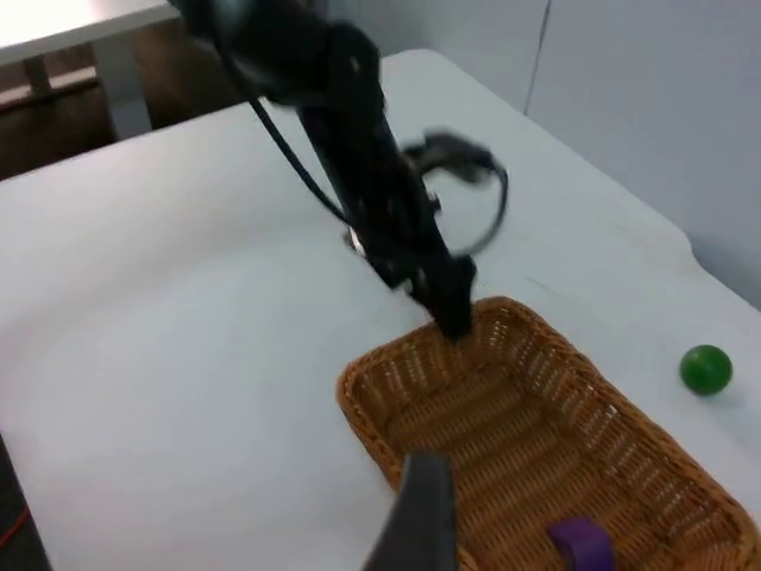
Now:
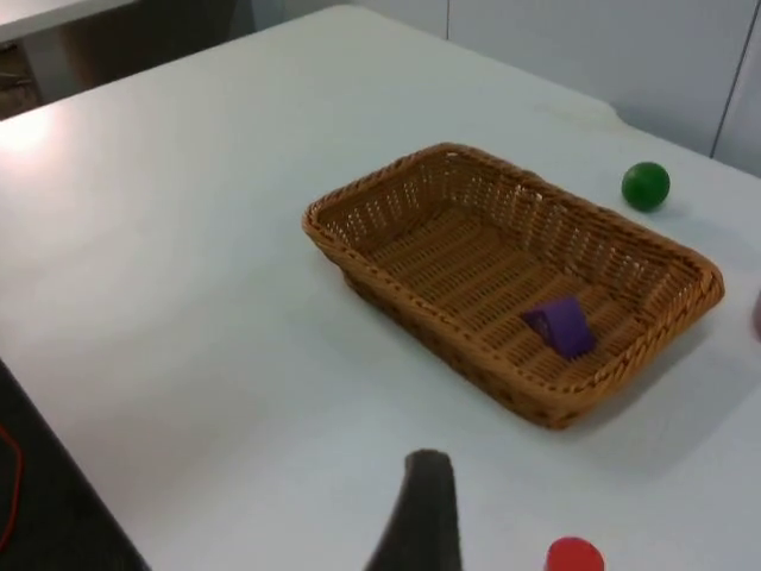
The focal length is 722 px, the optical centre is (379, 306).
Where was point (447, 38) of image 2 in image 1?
[526, 113]
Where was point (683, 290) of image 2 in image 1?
[719, 545]
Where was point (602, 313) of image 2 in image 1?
[633, 538]
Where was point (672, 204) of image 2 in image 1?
[730, 390]
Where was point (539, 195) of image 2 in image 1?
[589, 386]
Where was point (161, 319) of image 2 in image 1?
[182, 461]
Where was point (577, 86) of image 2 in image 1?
[655, 204]
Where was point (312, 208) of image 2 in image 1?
[349, 373]
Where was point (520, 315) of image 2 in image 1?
[547, 529]
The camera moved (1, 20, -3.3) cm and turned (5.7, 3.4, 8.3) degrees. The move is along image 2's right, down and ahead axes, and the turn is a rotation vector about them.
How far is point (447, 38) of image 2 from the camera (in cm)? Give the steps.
Match in image 1: (526, 113)
Lens distortion: small
Corrected for the turn = (526, 113) rotated by (-5.7, -3.4, -8.3) degrees = (456, 174)
Parallax in y = 174 - 38 = 136 px
Pixels from centre = 174 - 306 = -132 px
Depth = (focal length * move down - pixels from centre * move ahead) / parallax = (722 * 20 - (-132) * (-3.3)) / 136 = (14440 - 435.6) / 136 = 14004.4 / 136 = 103.0 cm
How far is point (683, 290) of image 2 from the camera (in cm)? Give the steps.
Match in image 1: (719, 545)
Lens distortion: small
Corrected for the turn = (719, 545) rotated by (-5.7, -3.4, -8.3) degrees = (715, 570)
Parallax in y = 570 - 290 = 280 px
Pixels from centre = 570 - 306 = 264 px
Depth = (focal length * move down - pixels from centre * move ahead) / parallax = (722 * 20 - 264 * (-3.3)) / 280 = (14440 - (-871.2)) / 280 = 15311.2 / 280 = 54.7 cm
